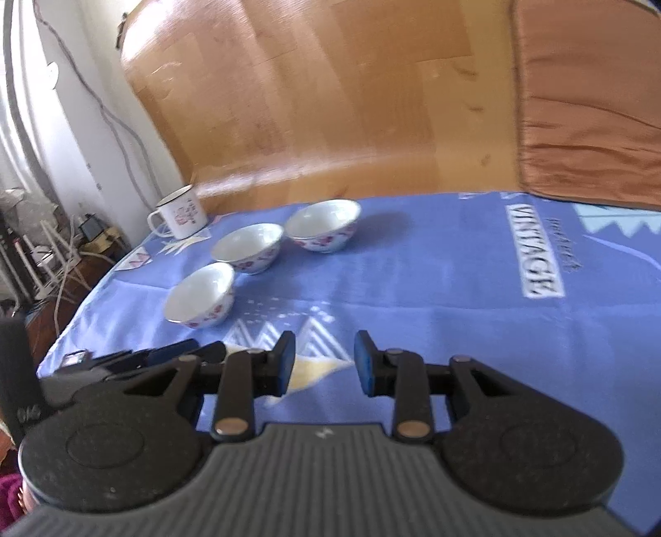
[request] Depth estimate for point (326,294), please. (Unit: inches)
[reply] 12.0 inches
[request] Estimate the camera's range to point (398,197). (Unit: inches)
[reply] 17.2 inches
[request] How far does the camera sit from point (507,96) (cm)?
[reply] 33.3 centimetres
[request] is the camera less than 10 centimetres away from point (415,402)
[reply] yes
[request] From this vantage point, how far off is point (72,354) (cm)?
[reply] 35.9 centimetres
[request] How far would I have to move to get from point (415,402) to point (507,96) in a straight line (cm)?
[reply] 45.3 centimetres
